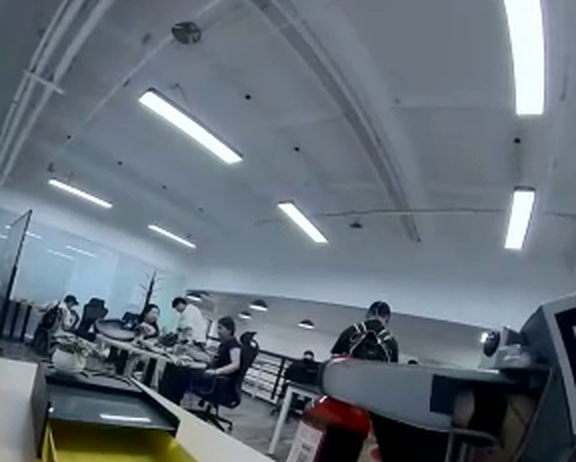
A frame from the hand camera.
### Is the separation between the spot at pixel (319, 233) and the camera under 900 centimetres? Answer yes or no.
Yes.

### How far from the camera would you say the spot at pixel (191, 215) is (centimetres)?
616.4 centimetres.

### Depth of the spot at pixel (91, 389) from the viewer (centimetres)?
38.8 centimetres.

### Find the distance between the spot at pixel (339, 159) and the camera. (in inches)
178.9 inches.

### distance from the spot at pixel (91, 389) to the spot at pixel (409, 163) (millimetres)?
4238 millimetres.

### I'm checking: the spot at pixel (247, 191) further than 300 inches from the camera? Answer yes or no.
No.

